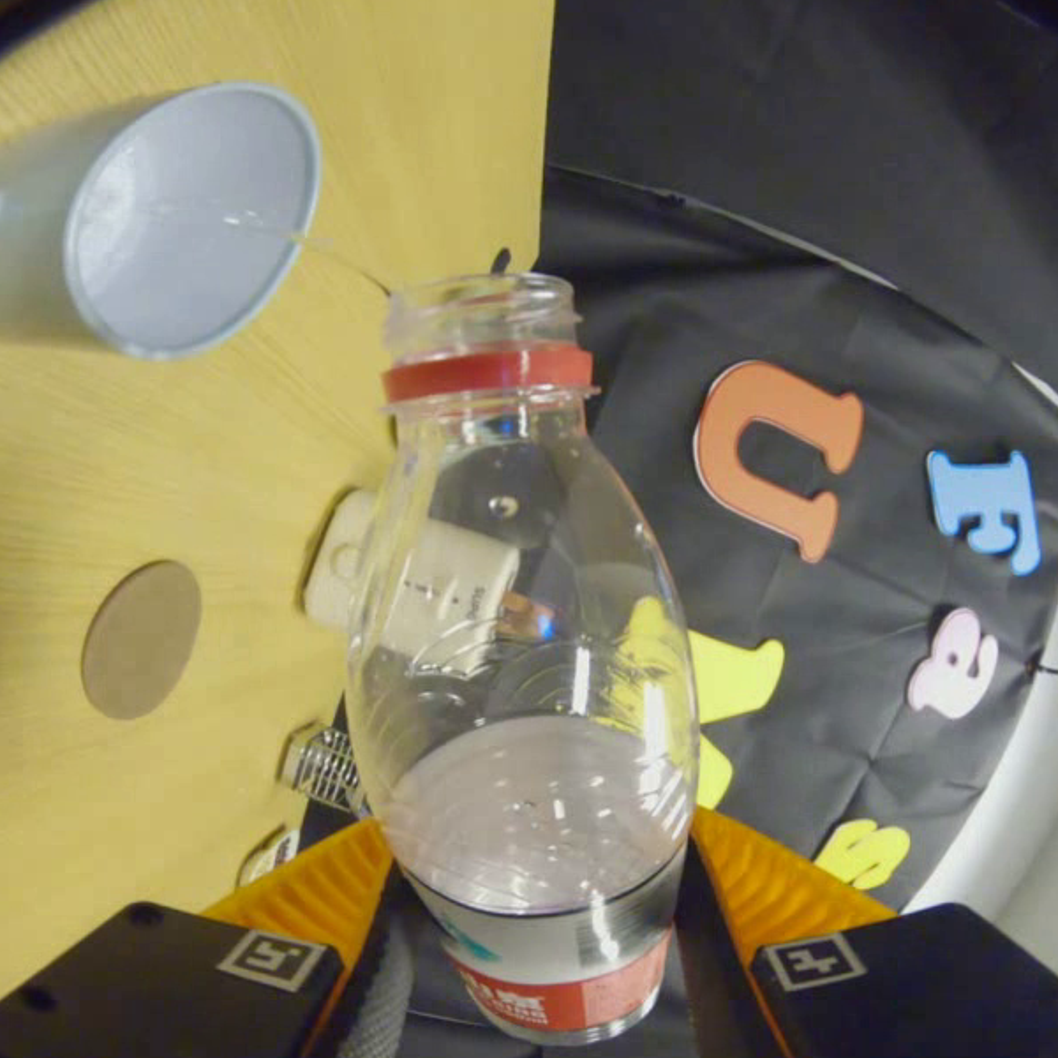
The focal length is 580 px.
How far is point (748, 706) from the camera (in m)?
0.86
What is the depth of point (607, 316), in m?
0.80
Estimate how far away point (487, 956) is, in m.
0.10
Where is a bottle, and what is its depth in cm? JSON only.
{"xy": [519, 697], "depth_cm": 8.3}
